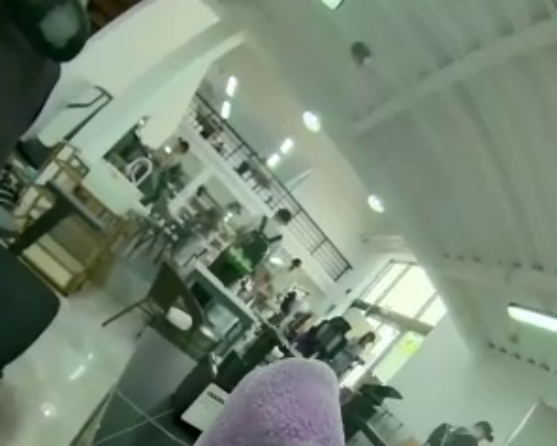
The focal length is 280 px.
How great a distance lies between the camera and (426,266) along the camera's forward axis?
10.836ft

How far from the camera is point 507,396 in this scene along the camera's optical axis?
280.7 cm

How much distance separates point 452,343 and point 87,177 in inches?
215.17

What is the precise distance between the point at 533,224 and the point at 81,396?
3.36 meters

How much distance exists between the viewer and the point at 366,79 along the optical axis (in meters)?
2.58

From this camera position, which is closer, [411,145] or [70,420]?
[70,420]

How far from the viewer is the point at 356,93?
277.1 centimetres

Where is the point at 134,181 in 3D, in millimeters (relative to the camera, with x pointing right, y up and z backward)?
(-1257, 416, -2504)

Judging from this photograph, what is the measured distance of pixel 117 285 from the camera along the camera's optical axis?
7.877 feet

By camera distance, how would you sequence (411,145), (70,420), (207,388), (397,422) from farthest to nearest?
(397,422) → (411,145) → (70,420) → (207,388)

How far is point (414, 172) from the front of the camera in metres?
2.89

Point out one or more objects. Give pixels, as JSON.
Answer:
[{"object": "cloth", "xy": [285, 403]}]

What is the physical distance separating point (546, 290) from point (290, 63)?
3.34 metres

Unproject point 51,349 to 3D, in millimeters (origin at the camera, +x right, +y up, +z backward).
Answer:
(-1194, -553, -1168)

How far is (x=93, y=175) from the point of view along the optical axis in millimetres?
1812

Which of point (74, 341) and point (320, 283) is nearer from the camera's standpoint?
point (74, 341)

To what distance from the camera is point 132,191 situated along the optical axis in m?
1.93

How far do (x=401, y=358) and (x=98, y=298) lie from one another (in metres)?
4.91
